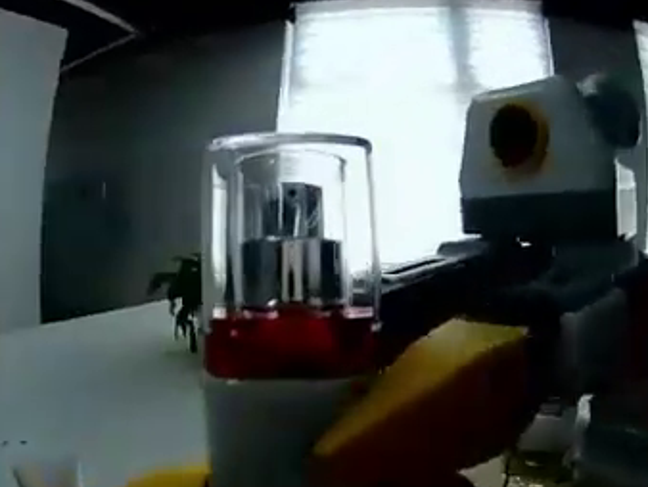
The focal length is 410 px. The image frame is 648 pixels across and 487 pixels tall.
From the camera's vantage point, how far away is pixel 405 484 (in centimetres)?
6.3

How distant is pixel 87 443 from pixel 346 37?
8.850 feet

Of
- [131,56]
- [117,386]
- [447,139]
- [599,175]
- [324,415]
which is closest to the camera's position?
[324,415]

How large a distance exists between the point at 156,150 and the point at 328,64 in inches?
57.95

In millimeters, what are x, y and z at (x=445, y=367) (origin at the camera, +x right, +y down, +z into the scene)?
(22, 21, 66)

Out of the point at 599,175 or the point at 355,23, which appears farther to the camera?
the point at 355,23

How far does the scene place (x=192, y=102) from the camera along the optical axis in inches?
111.44

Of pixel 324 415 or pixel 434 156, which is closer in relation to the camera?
pixel 324 415

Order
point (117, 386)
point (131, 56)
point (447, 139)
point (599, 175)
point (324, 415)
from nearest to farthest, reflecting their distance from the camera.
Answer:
1. point (324, 415)
2. point (599, 175)
3. point (117, 386)
4. point (447, 139)
5. point (131, 56)

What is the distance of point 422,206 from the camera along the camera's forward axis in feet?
7.843

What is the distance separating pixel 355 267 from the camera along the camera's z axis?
80 mm

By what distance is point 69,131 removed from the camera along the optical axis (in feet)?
10.588

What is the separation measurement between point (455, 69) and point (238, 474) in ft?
8.604

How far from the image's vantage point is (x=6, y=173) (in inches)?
85.29

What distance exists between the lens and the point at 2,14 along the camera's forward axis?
71.87 inches

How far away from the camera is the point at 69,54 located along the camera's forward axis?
3.117m

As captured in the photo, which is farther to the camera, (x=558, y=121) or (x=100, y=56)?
(x=100, y=56)

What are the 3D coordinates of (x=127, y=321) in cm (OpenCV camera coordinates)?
(-65.6, 25.5, 122.6)

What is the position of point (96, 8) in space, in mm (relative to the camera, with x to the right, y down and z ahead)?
(-1650, -1840, 2340)

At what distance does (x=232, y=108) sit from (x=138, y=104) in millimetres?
935

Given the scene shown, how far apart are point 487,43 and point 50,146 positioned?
3.912 meters

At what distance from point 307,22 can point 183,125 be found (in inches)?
47.57

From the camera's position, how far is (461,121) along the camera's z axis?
2.287 metres
